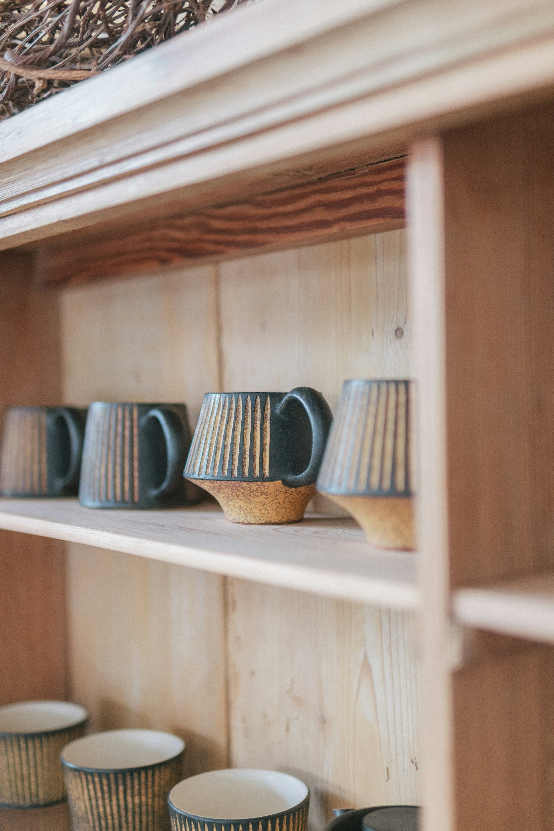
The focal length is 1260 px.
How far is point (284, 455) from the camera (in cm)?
88.4
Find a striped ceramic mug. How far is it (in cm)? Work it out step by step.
Location: (374, 459)
Opposite edges: (370, 380), (379, 545)
Size in the image = sqrt((379 - 370)^2 + (545 - 380)^2) = 165 px
True size ≈ 10.1 cm
Depth = focal length * true size / size in the image = 1260 * 10.1 / 165 = 77.1 cm
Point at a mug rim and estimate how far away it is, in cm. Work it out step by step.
Location: (238, 819)
Opposite edges: (170, 806), (308, 793)
Size in the image = sqrt((308 - 170)^2 + (806 - 793)^2) = 139 px
True size ≈ 9.9 cm
Depth = focal length * true size / size in the image = 1260 * 9.9 / 139 = 89.7 cm
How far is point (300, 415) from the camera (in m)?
0.895
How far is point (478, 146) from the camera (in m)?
0.698
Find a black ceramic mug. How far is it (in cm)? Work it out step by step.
Location: (261, 453)
Opposite edges: (211, 493), (324, 398)
Size in the image = sqrt((324 - 211)^2 + (493 - 398)^2) = 148 px
True size ≈ 10.4 cm
Depth = focal length * true size / size in the image = 1260 * 10.4 / 148 = 88.5 cm
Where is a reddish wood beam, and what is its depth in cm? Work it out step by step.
Location: (243, 228)
Opposite edges: (37, 273), (403, 190)
Size in the image = sqrt((403 - 37)^2 + (273 - 190)^2) = 375 px
True size ≈ 30.1 cm
Depth = focal length * true size / size in the image = 1260 * 30.1 / 375 = 101.1 cm
